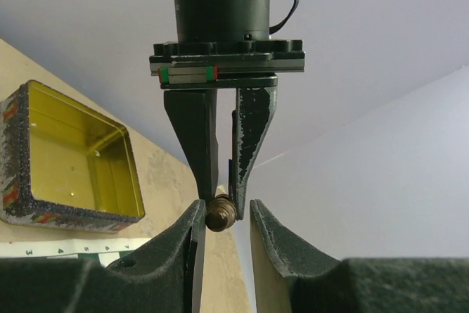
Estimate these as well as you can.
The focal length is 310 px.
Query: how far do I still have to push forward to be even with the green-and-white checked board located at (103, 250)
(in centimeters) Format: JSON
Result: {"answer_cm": 10}
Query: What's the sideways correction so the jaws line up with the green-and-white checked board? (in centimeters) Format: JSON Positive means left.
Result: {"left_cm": 17}
